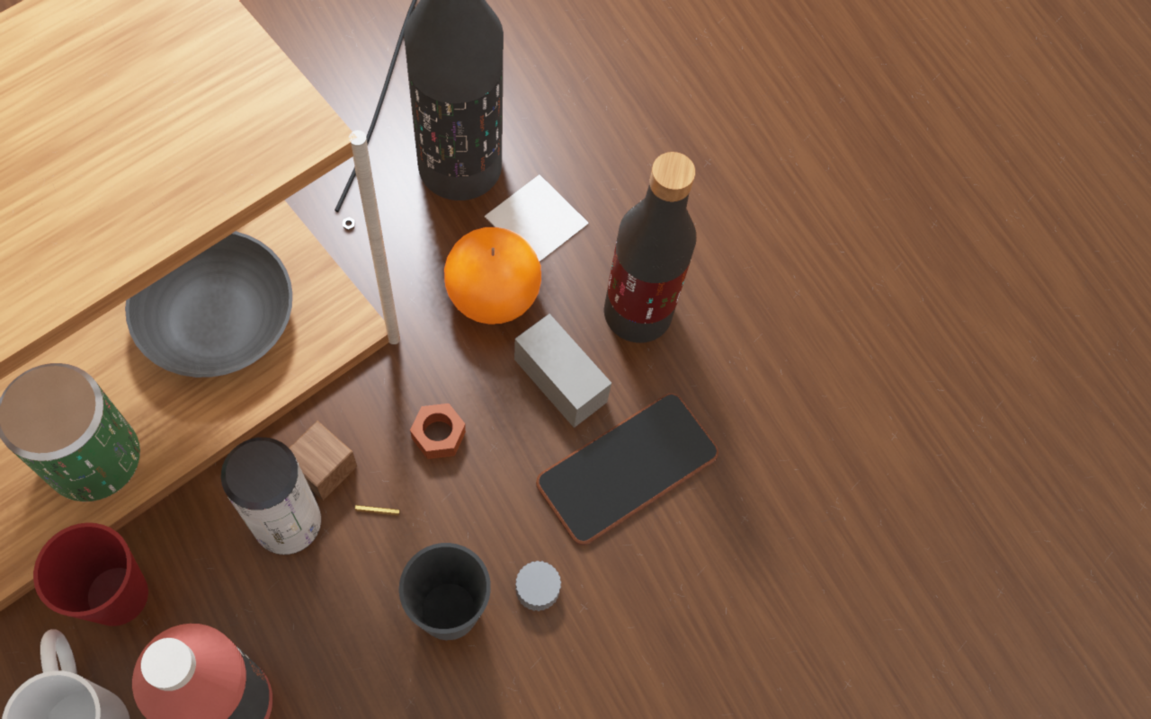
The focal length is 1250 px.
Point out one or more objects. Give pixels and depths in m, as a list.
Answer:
- mug (62,689): 0.906 m
- bottle (199,678): 0.787 m

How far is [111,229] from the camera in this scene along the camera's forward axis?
2.423ft

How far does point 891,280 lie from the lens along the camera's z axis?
1.11 m

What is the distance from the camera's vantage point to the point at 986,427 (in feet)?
3.47

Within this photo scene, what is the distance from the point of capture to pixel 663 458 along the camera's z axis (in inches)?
40.21

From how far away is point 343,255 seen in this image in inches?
42.71

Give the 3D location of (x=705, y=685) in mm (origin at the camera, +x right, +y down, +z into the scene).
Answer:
(100, 251, 961)

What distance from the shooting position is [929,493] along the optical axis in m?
1.03

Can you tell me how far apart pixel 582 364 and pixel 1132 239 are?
1.742 feet

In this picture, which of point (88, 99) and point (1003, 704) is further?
point (1003, 704)

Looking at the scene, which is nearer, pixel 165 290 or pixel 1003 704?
pixel 1003 704

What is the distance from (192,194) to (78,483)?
0.959 ft

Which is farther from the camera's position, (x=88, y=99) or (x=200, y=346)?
(x=200, y=346)

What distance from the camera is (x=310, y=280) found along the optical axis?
1.05 metres

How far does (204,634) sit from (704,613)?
1.254 ft

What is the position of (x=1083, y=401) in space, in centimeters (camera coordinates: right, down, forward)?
(43.6, 3.6, 107.3)

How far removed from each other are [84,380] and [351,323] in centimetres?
22.6

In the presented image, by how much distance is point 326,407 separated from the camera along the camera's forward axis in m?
1.03
